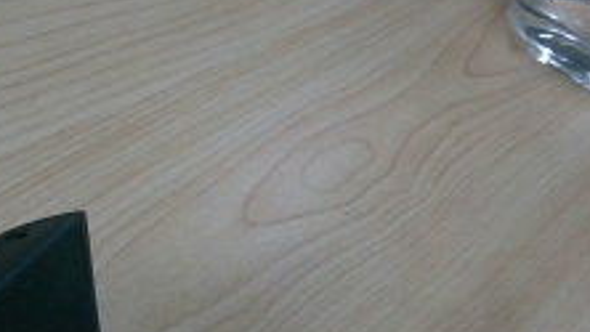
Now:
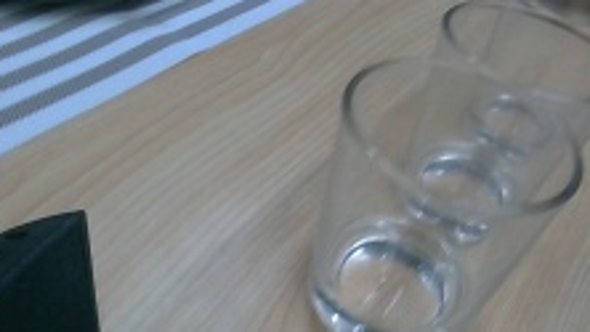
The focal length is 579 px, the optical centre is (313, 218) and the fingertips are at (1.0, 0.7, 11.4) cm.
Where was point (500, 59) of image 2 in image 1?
out of view
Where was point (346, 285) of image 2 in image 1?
[557, 7]
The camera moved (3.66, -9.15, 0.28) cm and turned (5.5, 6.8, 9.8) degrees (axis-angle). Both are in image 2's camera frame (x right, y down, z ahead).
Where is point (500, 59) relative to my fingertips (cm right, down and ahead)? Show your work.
Same point in image 1: out of view, so can't triangulate
Estimated depth ≈ 26.6 cm
Right of the camera = (x - centre x) · depth / focal length = (500 - 313) · 26.6 / 579 = 8.6 cm
Down from the camera = (y - centre y) · depth / focal length = (59 - 218) · 26.6 / 579 = -7.3 cm
From the fingertips = (right, down, depth) - fingertips = (8.6, -7.3, 26.6) - (1.0, 0.7, 11.4) = (7.6, -8.0, 15.2) cm
Between the fingers? no
